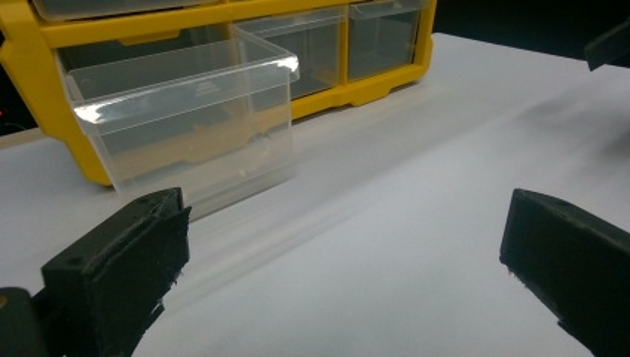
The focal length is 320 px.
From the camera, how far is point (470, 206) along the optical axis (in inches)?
9.42

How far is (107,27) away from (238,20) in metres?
0.094

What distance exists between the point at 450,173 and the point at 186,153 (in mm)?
207

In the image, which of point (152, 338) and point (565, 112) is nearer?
point (152, 338)

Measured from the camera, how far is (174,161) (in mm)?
196

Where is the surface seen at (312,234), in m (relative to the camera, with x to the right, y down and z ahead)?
(-0.002, 0.038, 0.222)

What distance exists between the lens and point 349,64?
355 mm

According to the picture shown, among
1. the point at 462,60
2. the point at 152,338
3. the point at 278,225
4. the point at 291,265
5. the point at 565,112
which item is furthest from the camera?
the point at 462,60

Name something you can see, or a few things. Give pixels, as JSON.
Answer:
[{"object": "clear plastic drawer", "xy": [184, 121]}]

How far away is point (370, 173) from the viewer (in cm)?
27.4

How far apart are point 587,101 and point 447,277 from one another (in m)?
0.332

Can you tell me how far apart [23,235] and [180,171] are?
133 mm

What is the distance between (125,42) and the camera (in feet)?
0.736

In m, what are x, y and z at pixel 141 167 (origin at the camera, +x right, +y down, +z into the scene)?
(-0.100, -0.007, 0.185)

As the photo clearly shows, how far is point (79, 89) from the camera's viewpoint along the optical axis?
19.9 centimetres

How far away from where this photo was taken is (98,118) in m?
0.145

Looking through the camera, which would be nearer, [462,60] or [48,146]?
[48,146]

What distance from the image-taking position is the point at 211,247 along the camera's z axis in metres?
0.214
